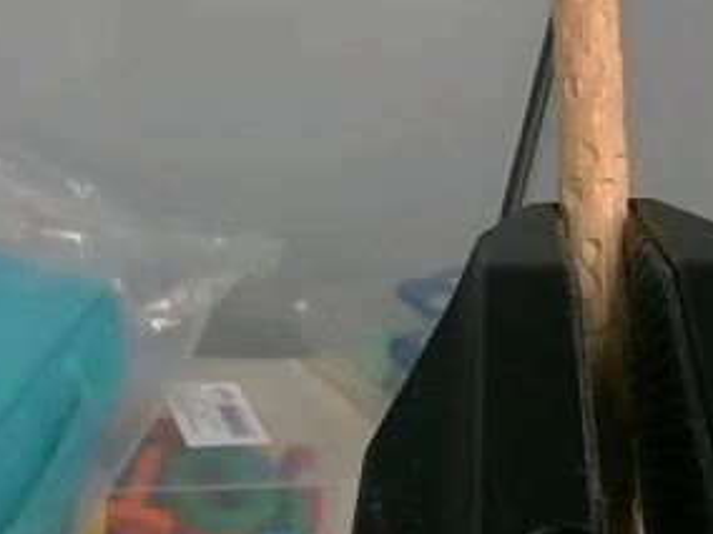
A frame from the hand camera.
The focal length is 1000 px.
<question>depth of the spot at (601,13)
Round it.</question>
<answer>0.09 m</answer>
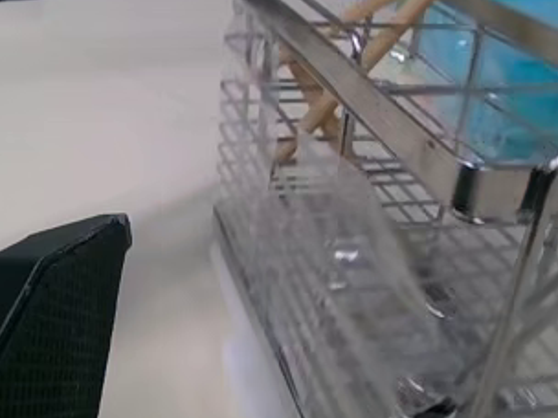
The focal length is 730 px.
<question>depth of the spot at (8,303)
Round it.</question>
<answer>0.07 m</answer>
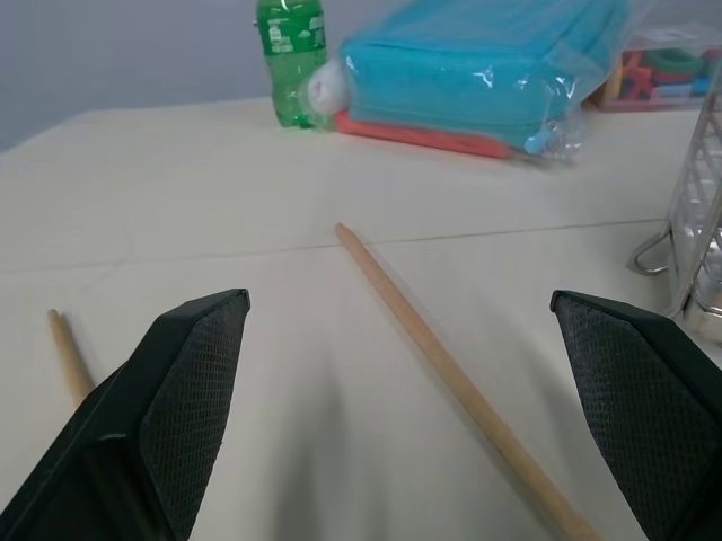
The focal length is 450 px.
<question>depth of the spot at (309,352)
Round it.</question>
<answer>0.18 m</answer>
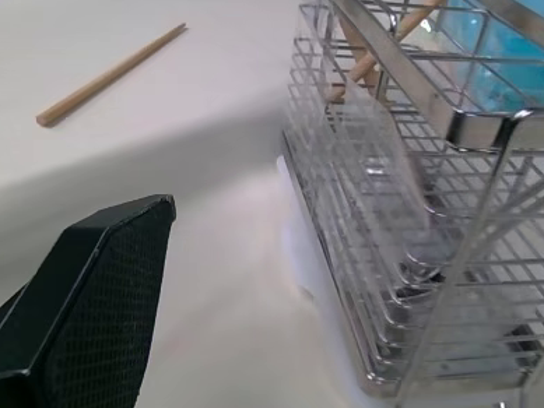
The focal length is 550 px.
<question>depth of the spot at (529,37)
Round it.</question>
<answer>0.23 m</answer>
